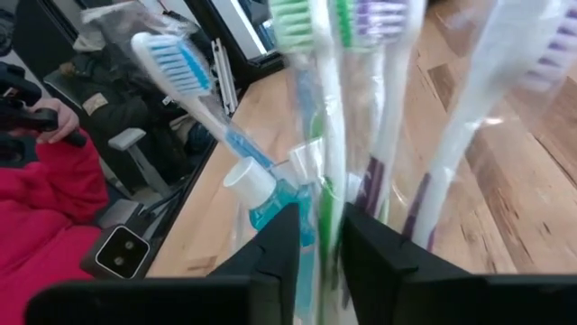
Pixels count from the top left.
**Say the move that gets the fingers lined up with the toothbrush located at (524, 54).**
2 inches right and 2 inches up

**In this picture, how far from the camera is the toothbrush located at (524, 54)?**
About 3 inches

